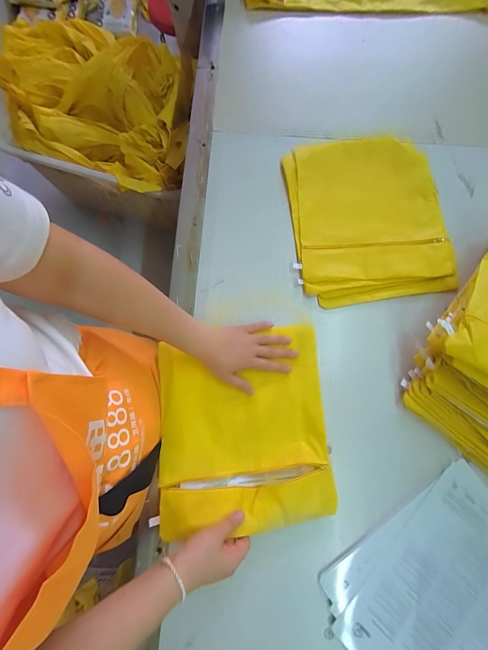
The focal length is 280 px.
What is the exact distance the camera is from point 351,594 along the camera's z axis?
390 millimetres

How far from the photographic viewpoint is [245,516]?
1.305 ft

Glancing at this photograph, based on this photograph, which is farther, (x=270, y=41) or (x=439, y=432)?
(x=270, y=41)

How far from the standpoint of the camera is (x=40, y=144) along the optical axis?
1023mm

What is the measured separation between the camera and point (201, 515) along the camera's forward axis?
15.52 inches

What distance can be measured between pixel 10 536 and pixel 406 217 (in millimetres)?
664

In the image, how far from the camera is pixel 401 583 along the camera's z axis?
39.5 cm

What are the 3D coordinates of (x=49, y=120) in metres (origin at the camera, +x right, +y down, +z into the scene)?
(-0.697, -0.734, 0.988)

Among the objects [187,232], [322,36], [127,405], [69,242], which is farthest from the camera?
[322,36]

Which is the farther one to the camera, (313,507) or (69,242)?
(313,507)

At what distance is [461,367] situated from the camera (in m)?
0.380

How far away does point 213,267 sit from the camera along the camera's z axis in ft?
1.678

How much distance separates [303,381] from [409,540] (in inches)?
10.76

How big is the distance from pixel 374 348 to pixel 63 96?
4.565 ft

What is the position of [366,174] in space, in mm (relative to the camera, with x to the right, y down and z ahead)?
(237, -292, 534)

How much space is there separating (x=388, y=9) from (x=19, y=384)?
1.039 metres

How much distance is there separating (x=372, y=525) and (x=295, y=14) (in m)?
1.080

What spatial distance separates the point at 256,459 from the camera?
1.400 ft

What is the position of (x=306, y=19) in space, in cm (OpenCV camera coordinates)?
(15.0, -73.8, 66.7)

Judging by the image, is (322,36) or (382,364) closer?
(382,364)

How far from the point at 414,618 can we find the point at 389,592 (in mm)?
41

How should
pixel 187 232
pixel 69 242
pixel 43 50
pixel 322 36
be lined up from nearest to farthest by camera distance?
pixel 69 242 < pixel 187 232 < pixel 322 36 < pixel 43 50

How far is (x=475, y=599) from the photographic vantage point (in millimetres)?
388
